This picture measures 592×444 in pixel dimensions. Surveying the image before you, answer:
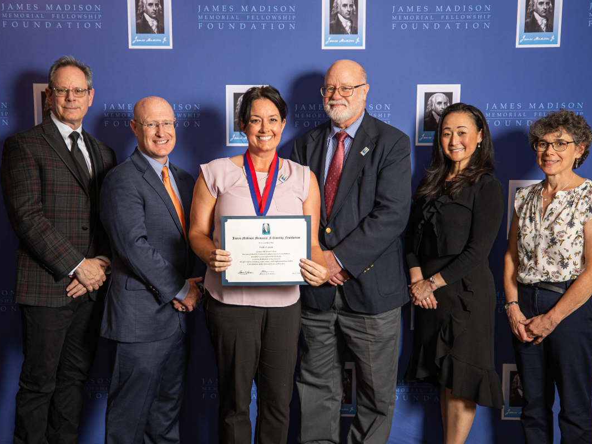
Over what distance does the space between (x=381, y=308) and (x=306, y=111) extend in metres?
1.34

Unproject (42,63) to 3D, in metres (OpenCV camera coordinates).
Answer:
(-1.62, -1.02, 2.70)

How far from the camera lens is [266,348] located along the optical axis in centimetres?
193

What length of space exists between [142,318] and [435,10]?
2.49m

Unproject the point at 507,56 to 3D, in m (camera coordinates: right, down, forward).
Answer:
(1.35, -1.05, 2.59)

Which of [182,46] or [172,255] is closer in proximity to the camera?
[172,255]

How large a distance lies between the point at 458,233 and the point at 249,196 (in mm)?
1134

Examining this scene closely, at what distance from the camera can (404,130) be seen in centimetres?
266

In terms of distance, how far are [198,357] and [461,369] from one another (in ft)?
5.56

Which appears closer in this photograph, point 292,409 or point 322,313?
point 322,313

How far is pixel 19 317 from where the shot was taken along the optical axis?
9.31ft

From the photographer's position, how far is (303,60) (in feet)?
8.69

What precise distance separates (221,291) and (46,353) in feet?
3.50

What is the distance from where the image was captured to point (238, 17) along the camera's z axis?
2.64 metres

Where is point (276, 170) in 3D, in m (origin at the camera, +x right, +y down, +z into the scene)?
(-0.09, -0.25, 1.96)

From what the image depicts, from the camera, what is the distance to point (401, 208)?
2.15 m

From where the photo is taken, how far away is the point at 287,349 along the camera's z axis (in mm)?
1936

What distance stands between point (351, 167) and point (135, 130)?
3.71 ft

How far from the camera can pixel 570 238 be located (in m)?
2.04

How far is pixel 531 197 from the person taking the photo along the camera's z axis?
2.22m
